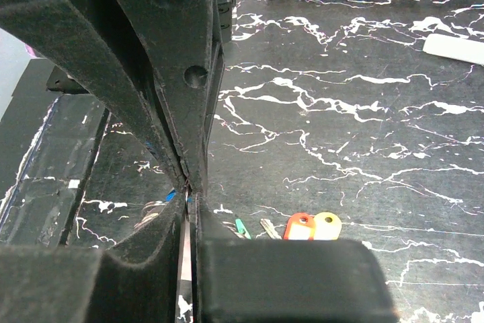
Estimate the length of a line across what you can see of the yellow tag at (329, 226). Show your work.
Real span: about 2.1 cm
Edges: (315, 226), (341, 226)
Apparent span = 341 - 315 = 26 px
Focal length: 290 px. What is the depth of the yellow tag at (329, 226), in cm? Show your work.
Depth = focal length * real span / apparent span = 290 * 2.1 / 26 = 23.4 cm
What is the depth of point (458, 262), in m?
0.215
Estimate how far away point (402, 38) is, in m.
0.332
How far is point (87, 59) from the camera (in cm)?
8.5
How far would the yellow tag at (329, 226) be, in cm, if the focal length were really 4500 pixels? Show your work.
Depth = focal length * real span / apparent span = 4500 * 2.1 / 26 = 363.5 cm
